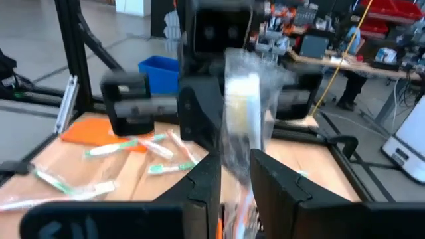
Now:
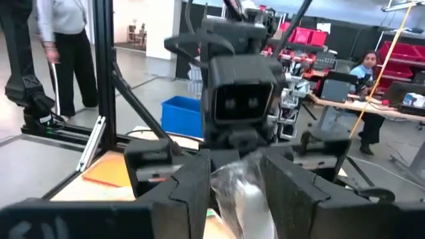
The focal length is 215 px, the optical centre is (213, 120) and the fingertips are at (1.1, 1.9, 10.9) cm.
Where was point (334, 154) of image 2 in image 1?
[307, 88]
